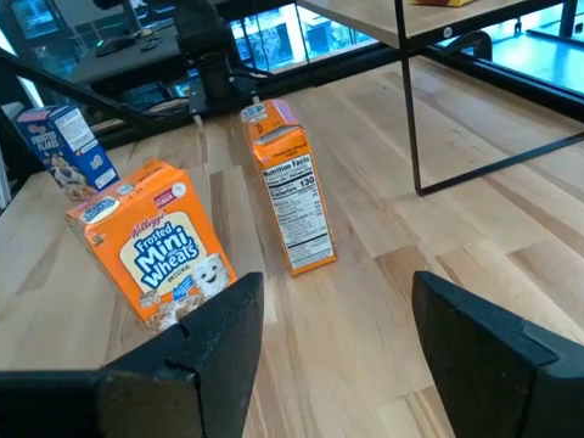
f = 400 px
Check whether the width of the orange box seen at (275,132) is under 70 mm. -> yes
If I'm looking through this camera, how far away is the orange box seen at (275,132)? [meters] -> 0.265 m
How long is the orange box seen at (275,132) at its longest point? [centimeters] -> 13.8 cm
